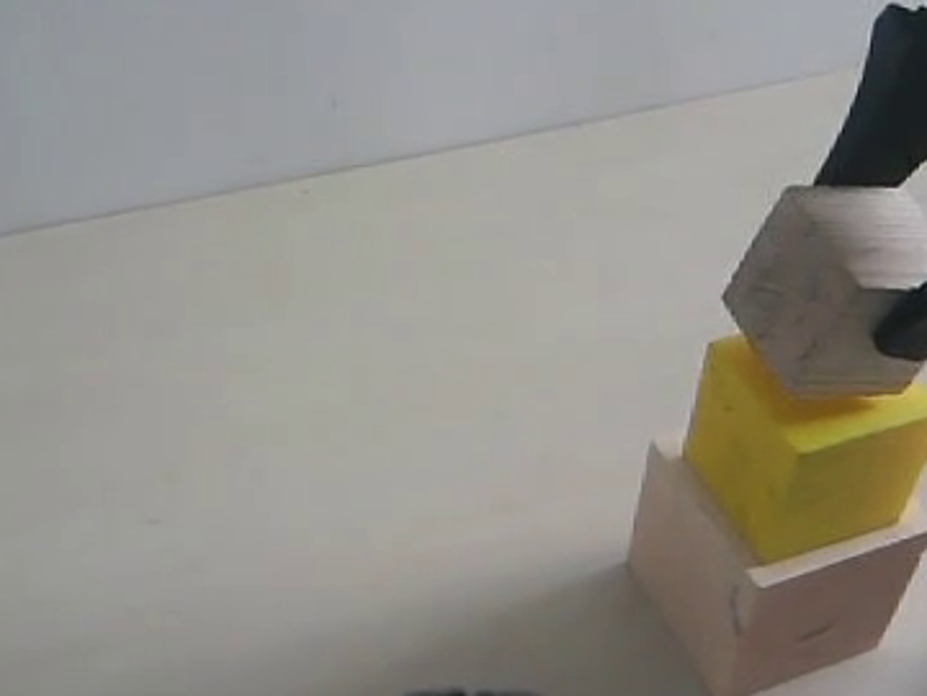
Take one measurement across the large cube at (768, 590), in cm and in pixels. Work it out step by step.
True span ≈ 10.7 cm
Opposite edges: (632, 552), (890, 624)
Span in pixels = √((890 - 632)² + (624 - 552)²) = 268 px
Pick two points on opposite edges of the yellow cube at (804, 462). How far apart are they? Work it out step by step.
True span ≈ 8.1 cm
Opposite edges: (691, 432), (912, 491)
Span in pixels = √((912 - 691)² + (491 - 432)²) = 229 px
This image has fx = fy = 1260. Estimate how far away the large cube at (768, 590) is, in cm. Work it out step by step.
Depth = focal length × true span / span in pixels = 1260 × 10.7 / 268 = 50.3 cm
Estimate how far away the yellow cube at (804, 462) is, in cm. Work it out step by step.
Depth = focal length × true span / span in pixels = 1260 × 8.1 / 229 = 44.6 cm
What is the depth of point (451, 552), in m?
0.558
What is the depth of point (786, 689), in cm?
51.6
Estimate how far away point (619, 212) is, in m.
0.732
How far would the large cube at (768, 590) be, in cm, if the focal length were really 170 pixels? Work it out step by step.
Depth = focal length × true span / span in pixels = 170 × 10.7 / 268 = 6.8 cm
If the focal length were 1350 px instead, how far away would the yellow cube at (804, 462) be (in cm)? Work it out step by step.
Depth = focal length × true span / span in pixels = 1350 × 8.1 / 229 = 47.8 cm
